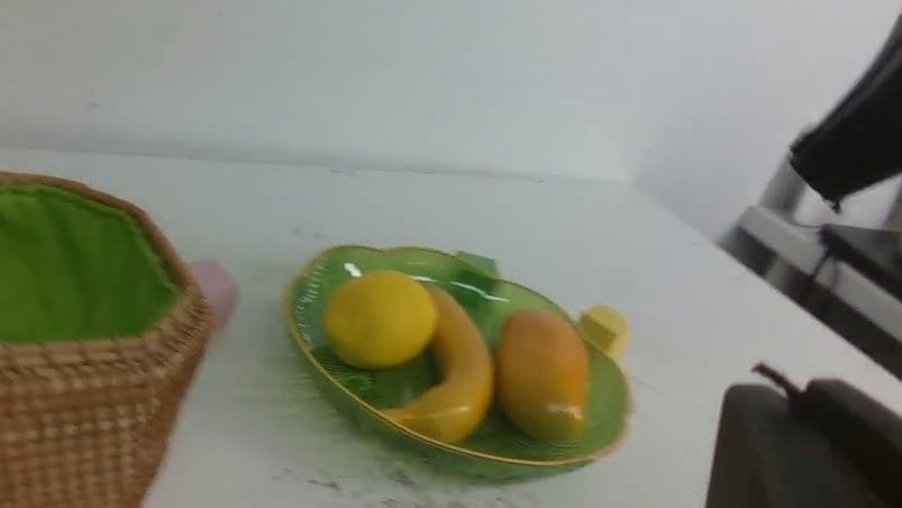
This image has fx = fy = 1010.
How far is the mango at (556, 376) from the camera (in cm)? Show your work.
Real size ≈ 5.8 cm
Edges: (497, 376), (589, 376)
Size in the image = 589 − 497 = 92 px
Depth = focal length × real size / size in the image = 1010 × 5.8 / 92 = 63.7 cm
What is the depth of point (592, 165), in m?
1.140
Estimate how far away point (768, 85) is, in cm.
118.3
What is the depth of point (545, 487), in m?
0.614
